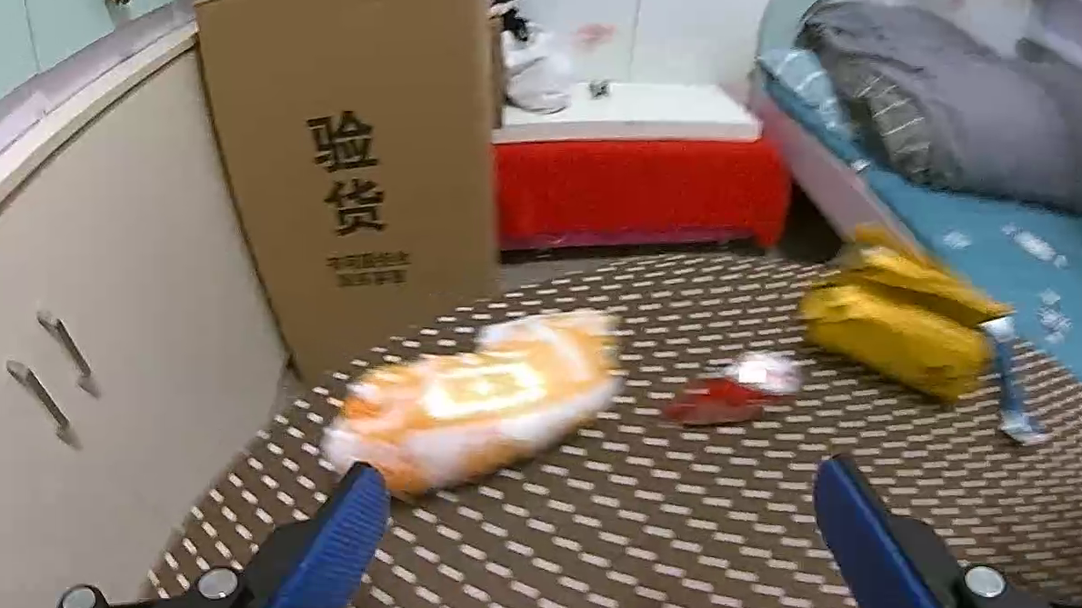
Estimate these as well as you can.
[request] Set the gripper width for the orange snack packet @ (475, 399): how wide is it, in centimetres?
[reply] 4.4
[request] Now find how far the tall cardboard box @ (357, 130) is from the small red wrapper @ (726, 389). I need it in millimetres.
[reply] 758
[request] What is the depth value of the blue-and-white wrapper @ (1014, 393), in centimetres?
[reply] 24.1
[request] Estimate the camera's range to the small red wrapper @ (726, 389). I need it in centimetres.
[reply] 21.9
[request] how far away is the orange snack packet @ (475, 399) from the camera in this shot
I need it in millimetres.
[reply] 188
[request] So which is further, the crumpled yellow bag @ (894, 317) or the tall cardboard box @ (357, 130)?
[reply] tall cardboard box
